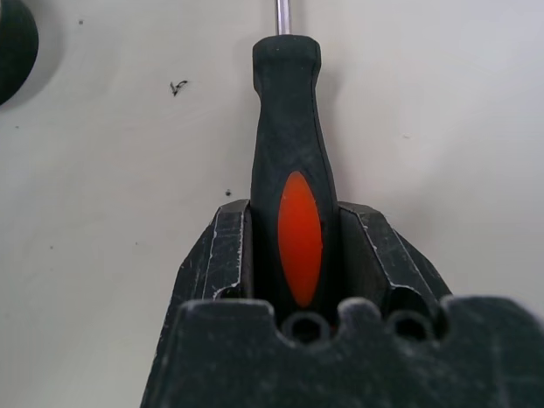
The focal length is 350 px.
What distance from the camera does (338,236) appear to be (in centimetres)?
9.0

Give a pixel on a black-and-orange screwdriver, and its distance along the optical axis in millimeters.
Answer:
(289,124), 100 millimeters

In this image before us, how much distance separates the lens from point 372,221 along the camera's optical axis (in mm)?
84

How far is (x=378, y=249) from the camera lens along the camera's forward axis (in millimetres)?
72

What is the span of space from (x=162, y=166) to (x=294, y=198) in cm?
4.5

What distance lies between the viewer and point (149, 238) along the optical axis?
0.102 metres

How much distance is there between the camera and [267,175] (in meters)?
0.095

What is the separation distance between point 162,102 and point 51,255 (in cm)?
5.9

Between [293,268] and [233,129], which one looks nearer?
[293,268]

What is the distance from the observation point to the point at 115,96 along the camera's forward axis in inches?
4.55

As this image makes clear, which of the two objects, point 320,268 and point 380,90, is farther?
point 380,90

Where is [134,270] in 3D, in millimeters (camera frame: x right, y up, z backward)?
(-40, -19, -101)

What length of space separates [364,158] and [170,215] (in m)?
0.061

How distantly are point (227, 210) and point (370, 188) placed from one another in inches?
1.64

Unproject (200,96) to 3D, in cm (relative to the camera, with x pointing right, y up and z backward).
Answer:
(-2.3, 3.5, -11.1)

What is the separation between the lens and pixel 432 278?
6.5 centimetres

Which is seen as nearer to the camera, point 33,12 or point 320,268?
point 320,268

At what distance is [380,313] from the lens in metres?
0.064
